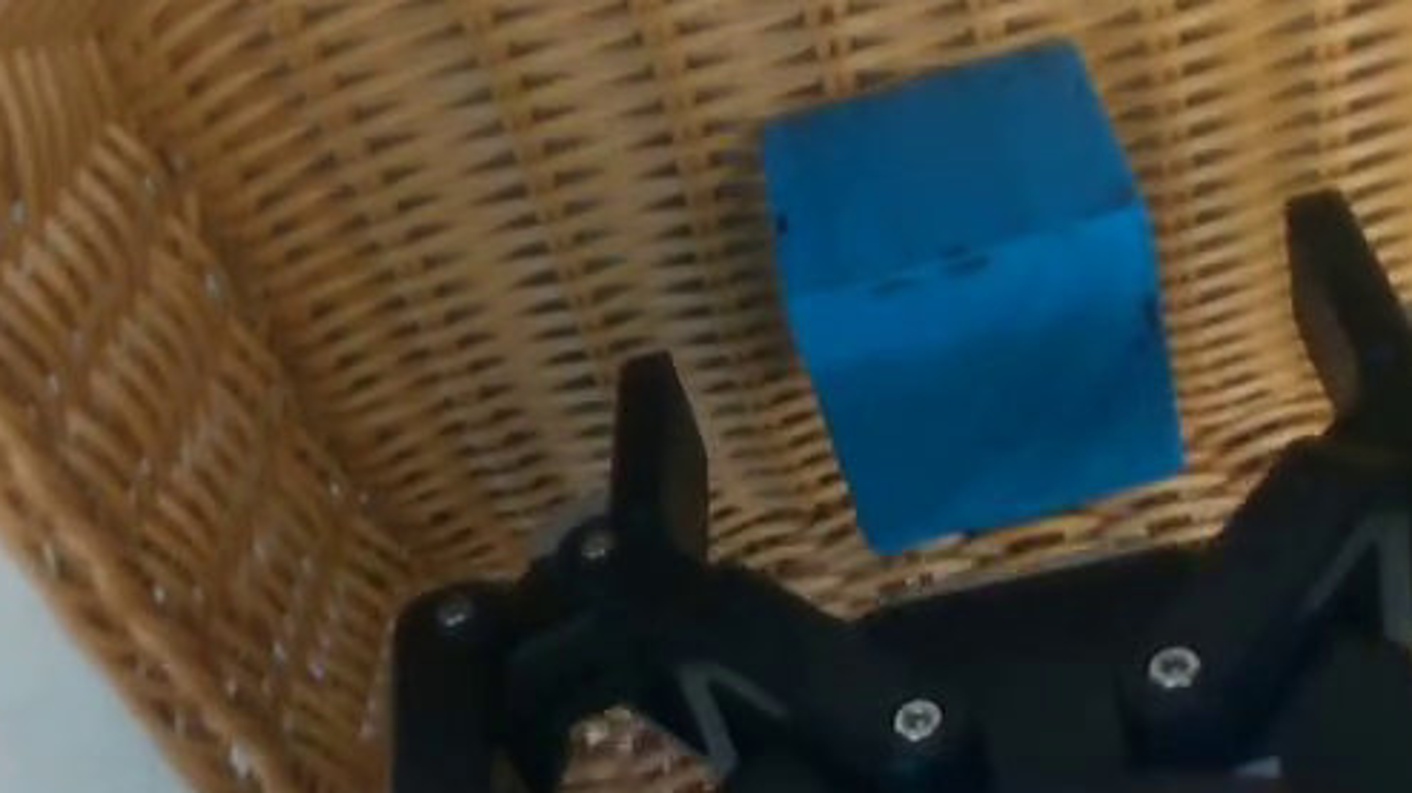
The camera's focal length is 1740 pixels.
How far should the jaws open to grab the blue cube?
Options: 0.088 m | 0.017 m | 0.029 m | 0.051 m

0.051 m

